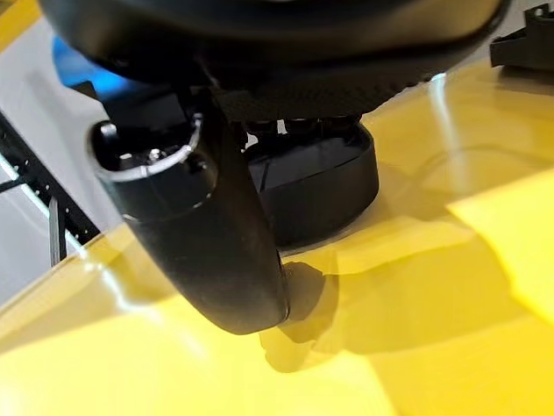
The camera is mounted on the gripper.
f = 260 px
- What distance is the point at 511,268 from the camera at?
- 3.4 in
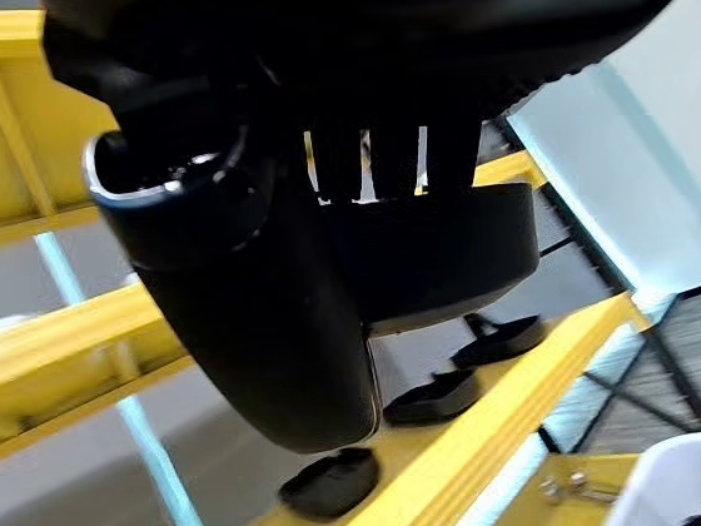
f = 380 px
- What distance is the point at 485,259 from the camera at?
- 3.4 in
